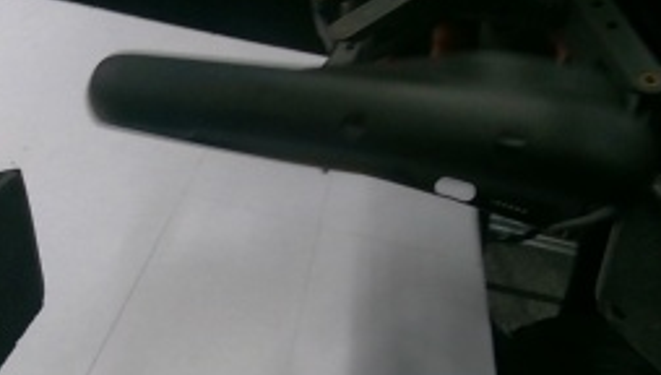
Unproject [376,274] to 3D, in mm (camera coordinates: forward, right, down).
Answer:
(347, 27, 54)

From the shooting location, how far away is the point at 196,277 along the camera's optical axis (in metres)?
0.314

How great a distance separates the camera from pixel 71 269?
29.9 cm

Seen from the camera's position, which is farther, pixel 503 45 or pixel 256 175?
pixel 256 175

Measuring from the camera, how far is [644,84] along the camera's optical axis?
0.567 feet

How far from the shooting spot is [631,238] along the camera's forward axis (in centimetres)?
8.6

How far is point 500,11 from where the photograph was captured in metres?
0.215

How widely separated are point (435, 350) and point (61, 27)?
443 millimetres

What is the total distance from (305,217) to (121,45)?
0.878 ft

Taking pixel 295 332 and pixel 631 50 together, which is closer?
pixel 631 50

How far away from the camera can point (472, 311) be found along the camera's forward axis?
13.34 inches

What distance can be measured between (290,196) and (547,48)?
0.689 ft

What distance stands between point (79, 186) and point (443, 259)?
241 millimetres

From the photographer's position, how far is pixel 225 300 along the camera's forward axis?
30.6 centimetres

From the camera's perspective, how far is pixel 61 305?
0.916 feet

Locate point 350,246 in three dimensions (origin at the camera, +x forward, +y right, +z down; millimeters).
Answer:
(362, 12, 38)

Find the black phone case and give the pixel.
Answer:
(368,121)

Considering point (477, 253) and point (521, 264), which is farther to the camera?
point (521, 264)
